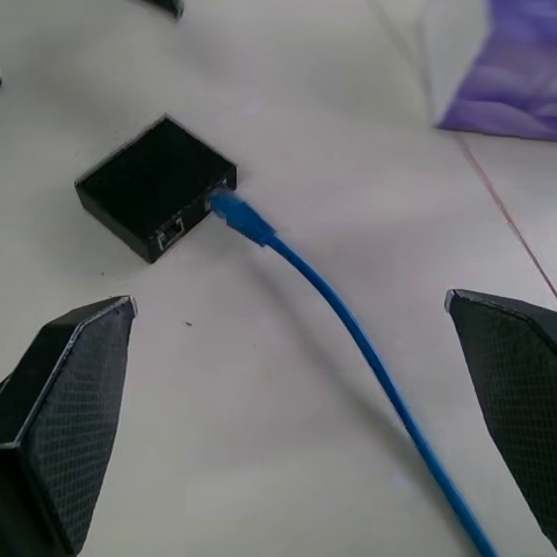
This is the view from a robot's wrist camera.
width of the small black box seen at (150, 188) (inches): 2
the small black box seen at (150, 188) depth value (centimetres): 19
